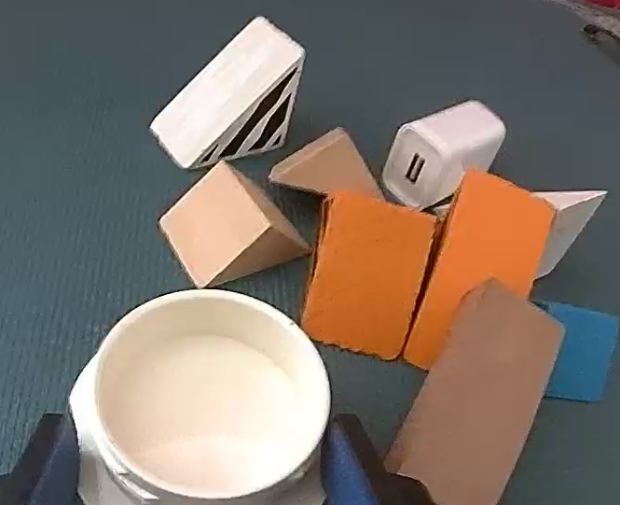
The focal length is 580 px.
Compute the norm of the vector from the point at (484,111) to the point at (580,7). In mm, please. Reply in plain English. Just about 397 mm.
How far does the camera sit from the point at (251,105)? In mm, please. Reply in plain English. Around 187 mm.
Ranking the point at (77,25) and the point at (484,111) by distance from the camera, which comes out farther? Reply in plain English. Looks like the point at (77,25).
